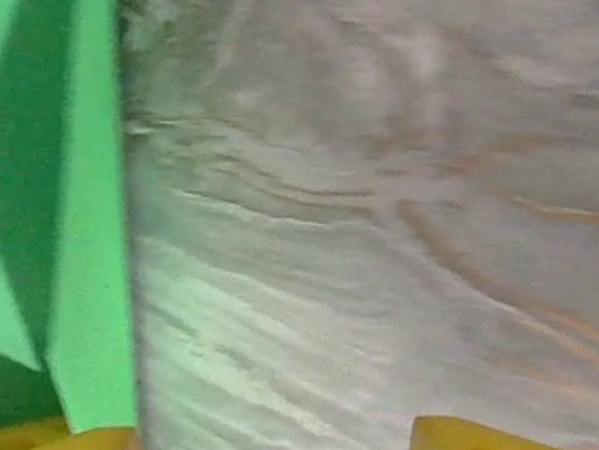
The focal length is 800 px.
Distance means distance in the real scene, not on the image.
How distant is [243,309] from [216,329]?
0.041 ft

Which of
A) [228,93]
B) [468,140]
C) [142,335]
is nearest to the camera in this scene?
[468,140]

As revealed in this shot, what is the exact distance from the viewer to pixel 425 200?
0.463ft

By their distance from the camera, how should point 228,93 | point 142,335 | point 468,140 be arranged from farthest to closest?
point 142,335 > point 228,93 > point 468,140

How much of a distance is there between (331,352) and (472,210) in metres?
0.049

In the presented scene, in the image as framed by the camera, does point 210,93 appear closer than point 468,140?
No

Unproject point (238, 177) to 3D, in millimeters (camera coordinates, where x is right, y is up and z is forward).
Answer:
(-13, 10, 172)

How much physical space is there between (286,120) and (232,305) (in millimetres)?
49

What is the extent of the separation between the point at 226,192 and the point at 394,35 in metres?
0.058

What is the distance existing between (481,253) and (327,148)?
36mm

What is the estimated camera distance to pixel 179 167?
18.5 centimetres

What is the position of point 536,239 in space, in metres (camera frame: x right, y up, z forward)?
(0.037, -0.002, 0.129)

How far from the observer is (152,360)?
0.704ft

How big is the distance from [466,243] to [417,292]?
0.015m

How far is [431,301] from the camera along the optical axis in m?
0.146

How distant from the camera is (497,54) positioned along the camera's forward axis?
0.124 metres

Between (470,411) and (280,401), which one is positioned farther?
(280,401)

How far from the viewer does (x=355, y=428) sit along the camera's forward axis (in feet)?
0.554

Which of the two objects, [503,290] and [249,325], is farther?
[249,325]

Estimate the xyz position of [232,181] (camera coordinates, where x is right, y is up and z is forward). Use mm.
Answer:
(-15, 10, 174)

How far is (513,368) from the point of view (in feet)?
0.456

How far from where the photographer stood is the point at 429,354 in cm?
15.0

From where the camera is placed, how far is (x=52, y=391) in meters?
0.203
